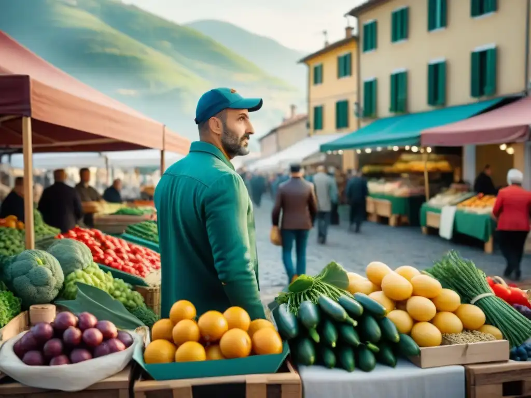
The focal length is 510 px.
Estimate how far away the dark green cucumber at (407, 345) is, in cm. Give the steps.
Edge pixels: (407, 334), (407, 357)
Actual size ≈ 11.1 cm
Size in pixels = 357 - 334 = 23 px
Distance = focal length × actual size / size in pixels = 510 × 11.1 / 23 = 246.1 cm
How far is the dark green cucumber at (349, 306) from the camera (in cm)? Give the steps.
Edge pixels: (341, 295), (361, 315)
Actual size ≈ 14.4 cm
Size in pixels = √((361 - 341)² + (315 - 295)²) = 28 px
Distance = focal length × actual size / size in pixels = 510 × 14.4 / 28 = 262.3 cm
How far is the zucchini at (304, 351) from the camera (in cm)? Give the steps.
Edge pixels: (305, 337), (305, 365)
Actual size ≈ 13.6 cm
Size in pixels = 365 - 337 = 28 px
Distance = focal length × actual size / size in pixels = 510 × 13.6 / 28 = 247.7 cm
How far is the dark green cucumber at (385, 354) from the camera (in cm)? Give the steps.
Edge pixels: (382, 343), (393, 367)
Actual size ≈ 13.2 cm
Size in pixels = √((393 - 382)² + (367 - 343)²) = 26 px
Distance = focal length × actual size / size in pixels = 510 × 13.2 / 26 = 258.9 cm
